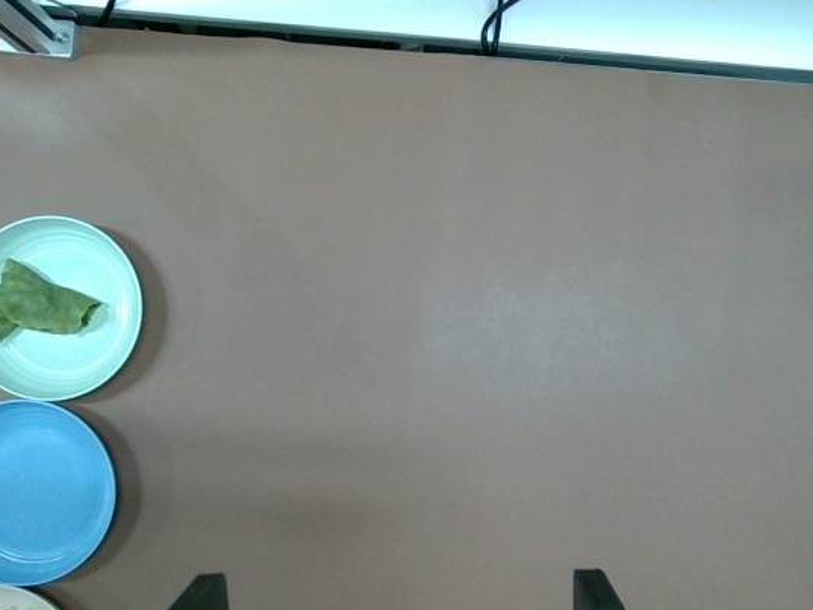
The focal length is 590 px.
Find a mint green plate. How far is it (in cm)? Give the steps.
Position in the image: (46, 367)
Edge pixels: (48, 217), (48, 400)
Apparent size = 400 − 217 = 183 px
True size ≈ 19.8 cm
Depth = focal length × true size / apparent size = 590 × 19.8 / 183 = 63.8 cm
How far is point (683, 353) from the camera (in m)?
0.641
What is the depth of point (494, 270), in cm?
64.4
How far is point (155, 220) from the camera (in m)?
0.646
